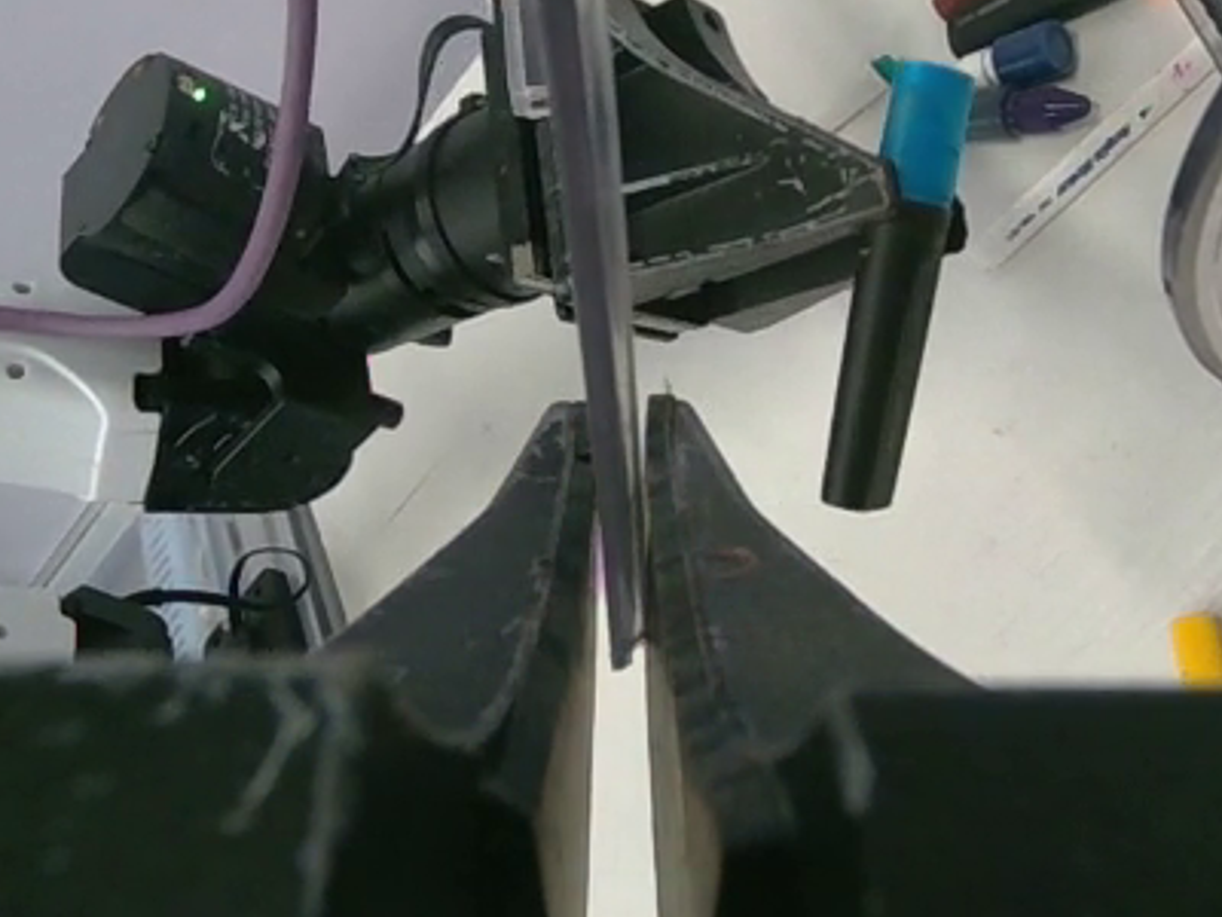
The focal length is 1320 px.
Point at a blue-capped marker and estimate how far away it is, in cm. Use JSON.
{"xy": [927, 96], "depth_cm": 31.1}
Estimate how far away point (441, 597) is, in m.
0.09
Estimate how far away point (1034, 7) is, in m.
0.49
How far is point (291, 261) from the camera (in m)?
0.39
